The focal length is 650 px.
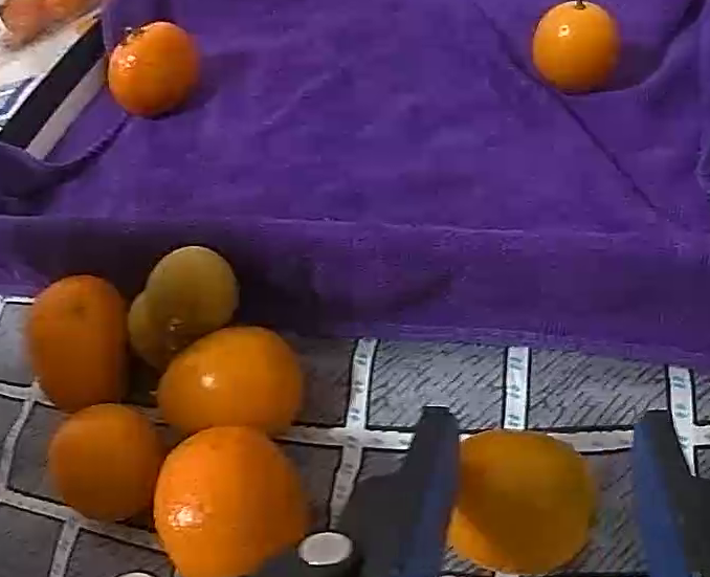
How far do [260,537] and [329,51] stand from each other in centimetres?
21.5

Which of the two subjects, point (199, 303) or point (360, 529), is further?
point (199, 303)

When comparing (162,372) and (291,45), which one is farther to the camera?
(291,45)

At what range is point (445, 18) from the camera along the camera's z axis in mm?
270

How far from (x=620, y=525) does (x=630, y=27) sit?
0.646ft

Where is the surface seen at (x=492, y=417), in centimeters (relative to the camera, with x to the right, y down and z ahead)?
(3.4, 3.3, 15.9)

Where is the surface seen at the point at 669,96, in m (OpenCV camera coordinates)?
(0.109, -0.069, 0.201)

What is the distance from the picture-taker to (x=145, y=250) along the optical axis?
18.8 centimetres

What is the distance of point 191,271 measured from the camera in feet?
0.553

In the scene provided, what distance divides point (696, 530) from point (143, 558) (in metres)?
0.145

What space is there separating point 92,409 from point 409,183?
4.81 inches

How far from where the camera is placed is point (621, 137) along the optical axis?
0.196 metres

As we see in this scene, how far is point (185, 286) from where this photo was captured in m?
0.168

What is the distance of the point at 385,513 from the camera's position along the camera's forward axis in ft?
0.284

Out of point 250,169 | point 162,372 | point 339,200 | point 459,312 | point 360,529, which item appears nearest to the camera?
point 360,529

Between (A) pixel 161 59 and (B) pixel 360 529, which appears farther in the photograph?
(A) pixel 161 59

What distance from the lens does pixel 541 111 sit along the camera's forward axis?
21.1 centimetres

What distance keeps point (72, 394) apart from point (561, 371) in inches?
5.47

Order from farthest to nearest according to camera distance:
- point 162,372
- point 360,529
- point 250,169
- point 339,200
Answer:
point 250,169 > point 339,200 > point 162,372 > point 360,529

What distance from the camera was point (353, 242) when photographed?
0.159 m

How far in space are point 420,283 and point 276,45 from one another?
185 millimetres

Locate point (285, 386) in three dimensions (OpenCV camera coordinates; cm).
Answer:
(-1.8, 2.4, 16.1)

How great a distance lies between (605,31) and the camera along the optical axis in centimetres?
19.6
